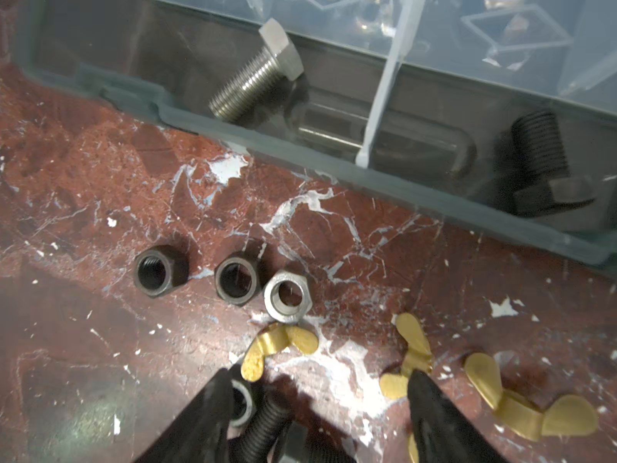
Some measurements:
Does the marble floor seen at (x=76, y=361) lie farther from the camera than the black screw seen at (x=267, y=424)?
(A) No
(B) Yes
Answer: B
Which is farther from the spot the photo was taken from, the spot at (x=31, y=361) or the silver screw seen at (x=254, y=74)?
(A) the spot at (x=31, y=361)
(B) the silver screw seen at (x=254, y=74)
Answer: A
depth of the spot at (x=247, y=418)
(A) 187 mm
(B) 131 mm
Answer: B
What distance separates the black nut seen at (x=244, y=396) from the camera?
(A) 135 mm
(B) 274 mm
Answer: A
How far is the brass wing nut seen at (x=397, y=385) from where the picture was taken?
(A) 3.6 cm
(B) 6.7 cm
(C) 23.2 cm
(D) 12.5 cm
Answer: D
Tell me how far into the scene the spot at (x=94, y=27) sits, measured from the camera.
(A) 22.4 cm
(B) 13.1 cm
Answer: B
